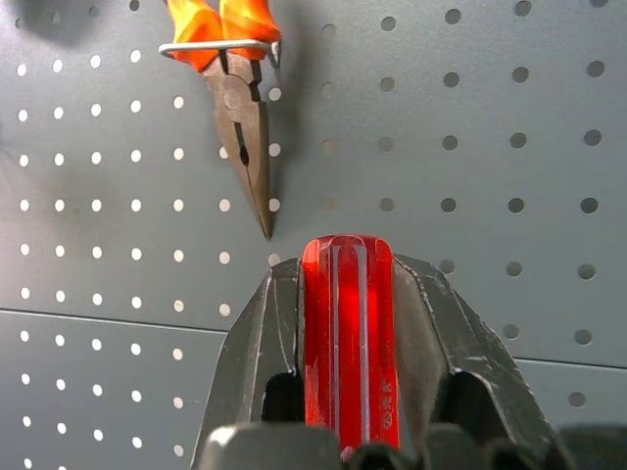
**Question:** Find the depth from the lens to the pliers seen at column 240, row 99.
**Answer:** 14.6 centimeters

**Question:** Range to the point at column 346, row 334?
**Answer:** 9.3 centimeters

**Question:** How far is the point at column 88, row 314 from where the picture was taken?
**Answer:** 19.8 centimeters

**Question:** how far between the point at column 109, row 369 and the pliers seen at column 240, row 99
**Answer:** 15.1 centimeters

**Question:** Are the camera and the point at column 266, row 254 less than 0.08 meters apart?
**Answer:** no

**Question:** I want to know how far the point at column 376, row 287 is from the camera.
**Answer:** 9.6 centimeters

